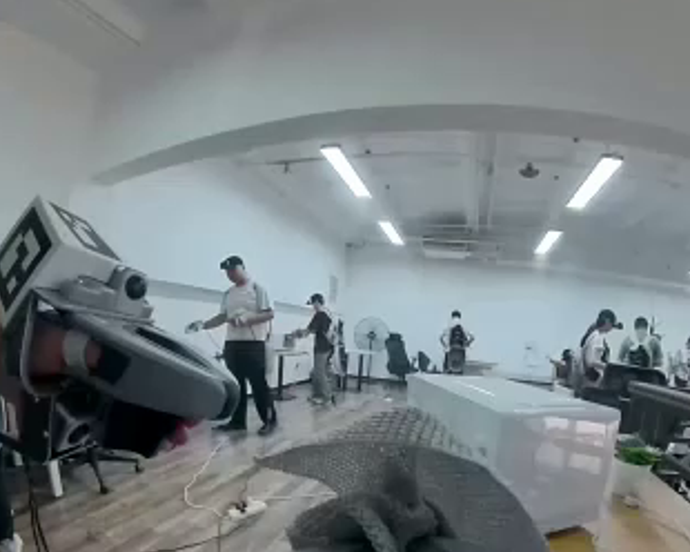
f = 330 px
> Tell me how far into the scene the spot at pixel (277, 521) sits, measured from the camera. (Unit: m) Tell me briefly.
1.60 m from the camera.
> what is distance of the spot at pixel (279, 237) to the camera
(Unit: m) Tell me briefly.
Roughly 5.10 m from the viewpoint.
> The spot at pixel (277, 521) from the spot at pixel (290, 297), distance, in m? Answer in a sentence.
My estimate is 3.98 m.
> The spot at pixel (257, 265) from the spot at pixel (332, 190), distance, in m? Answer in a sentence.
The distance is about 1.57 m.
